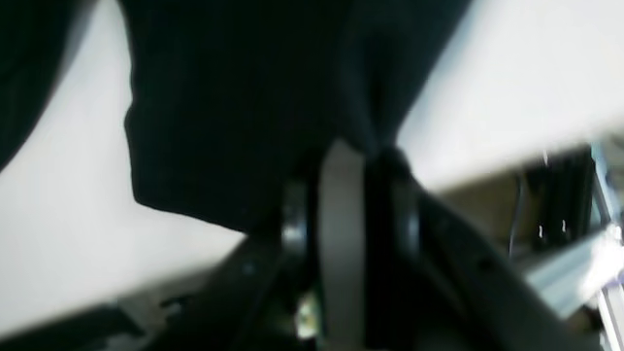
Question: Looking at this photo, what's the depth of the surface at (344, 236)? Tell me briefly.
Answer: Depth: 97 millimeters.

Question: Looking at this photo, what's the depth of the surface at (598, 286)? Tell me briefly.
Answer: Depth: 674 millimeters.

Question: Looking at this photo, what's the depth of the surface at (513, 306)? Tell me briefly.
Answer: Depth: 69 millimeters.

Question: Looking at this photo, what's the depth of the surface at (610, 291)? Tell me briefly.
Answer: Depth: 704 millimeters.

